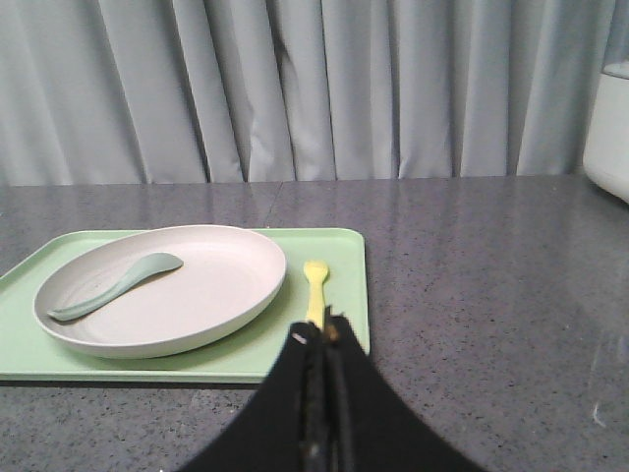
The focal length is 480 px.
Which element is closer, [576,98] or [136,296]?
[136,296]

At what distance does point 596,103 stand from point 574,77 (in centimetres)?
9.0

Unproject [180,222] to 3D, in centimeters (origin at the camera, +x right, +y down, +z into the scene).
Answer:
(-18.0, -0.3, 66.7)

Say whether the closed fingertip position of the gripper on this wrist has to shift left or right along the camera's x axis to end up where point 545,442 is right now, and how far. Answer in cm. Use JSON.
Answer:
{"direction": "right", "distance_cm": 14.0}

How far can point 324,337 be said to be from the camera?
101 mm

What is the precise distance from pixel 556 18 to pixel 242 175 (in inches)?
20.72

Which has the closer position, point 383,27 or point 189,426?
point 189,426

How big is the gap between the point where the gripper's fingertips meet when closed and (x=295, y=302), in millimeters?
342

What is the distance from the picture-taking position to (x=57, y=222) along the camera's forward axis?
2.253ft

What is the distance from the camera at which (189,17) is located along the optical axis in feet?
2.39

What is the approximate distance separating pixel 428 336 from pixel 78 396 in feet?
0.89

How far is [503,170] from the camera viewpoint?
2.588 ft

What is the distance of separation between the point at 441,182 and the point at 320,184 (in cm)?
19.5

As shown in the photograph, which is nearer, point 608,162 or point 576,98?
point 608,162

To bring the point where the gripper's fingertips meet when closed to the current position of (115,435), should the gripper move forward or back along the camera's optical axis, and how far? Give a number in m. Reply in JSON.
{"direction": "forward", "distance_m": 0.203}

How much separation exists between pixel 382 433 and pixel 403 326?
0.36m

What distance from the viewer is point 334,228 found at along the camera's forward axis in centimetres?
58.4

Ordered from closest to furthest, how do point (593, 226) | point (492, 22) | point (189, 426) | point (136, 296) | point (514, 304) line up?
point (189, 426) < point (514, 304) < point (136, 296) < point (593, 226) < point (492, 22)

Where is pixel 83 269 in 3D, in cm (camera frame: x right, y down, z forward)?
(-23.2, 4.6, 49.5)

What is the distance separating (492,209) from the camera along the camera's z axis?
0.66m

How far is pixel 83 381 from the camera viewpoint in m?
0.37

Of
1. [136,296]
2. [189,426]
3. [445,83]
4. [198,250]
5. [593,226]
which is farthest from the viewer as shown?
[445,83]

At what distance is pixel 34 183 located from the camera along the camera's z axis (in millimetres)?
862

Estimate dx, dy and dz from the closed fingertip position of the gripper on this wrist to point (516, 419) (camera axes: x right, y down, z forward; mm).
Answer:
(130, 94, 199)

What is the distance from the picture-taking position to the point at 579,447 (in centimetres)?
29.2

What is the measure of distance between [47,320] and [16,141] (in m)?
0.55

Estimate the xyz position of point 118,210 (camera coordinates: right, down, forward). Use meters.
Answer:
(-0.287, -0.020, 0.723)
